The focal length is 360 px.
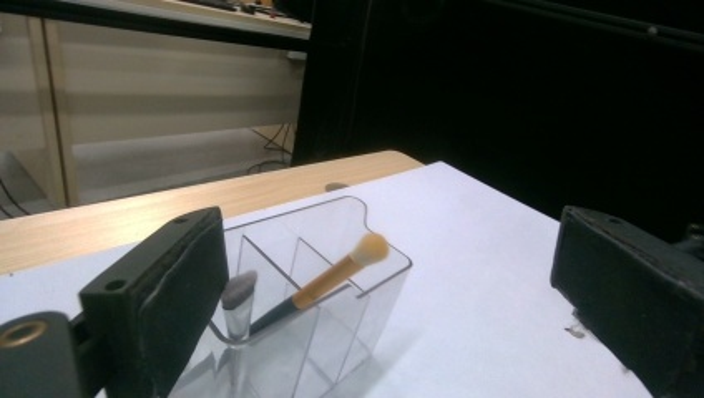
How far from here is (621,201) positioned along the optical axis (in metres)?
1.00

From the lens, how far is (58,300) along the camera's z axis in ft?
0.75

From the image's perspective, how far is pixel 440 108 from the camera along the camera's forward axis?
1.32m

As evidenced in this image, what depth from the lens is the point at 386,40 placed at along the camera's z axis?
1438 millimetres

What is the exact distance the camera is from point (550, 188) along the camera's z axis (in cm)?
112.0

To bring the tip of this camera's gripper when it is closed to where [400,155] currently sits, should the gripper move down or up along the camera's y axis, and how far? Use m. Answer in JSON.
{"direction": "up", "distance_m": 0.092}

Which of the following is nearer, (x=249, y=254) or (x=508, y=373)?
(x=249, y=254)

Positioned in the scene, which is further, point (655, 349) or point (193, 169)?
point (193, 169)

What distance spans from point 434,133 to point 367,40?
47.9cm

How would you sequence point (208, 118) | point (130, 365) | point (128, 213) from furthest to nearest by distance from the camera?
point (208, 118) → point (128, 213) → point (130, 365)

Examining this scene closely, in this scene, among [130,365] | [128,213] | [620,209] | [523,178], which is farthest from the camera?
[523,178]

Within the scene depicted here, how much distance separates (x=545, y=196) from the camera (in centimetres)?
113.4

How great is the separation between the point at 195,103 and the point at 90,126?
38.8 centimetres

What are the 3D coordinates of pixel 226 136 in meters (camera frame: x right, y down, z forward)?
(-0.659, -0.324, 1.898)

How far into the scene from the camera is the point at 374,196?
481 mm

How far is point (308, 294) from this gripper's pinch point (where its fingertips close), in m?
0.06

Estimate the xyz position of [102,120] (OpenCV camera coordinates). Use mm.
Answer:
(-867, -271, 1239)

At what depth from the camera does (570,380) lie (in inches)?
11.26

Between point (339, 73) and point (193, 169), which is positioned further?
point (193, 169)

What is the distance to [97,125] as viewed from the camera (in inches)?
48.55

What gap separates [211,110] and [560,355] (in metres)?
1.56

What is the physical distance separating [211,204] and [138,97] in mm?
1147

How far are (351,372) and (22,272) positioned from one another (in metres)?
0.23

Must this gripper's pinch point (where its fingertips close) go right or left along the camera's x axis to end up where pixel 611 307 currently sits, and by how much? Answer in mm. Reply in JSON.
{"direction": "right", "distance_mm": 45}

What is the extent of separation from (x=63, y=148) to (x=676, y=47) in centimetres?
179.9

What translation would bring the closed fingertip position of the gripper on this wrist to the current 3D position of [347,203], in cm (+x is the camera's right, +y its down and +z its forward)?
(-1.3, -0.3, 12.5)

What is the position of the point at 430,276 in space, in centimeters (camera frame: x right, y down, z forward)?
(8.0, 7.8, 35.9)
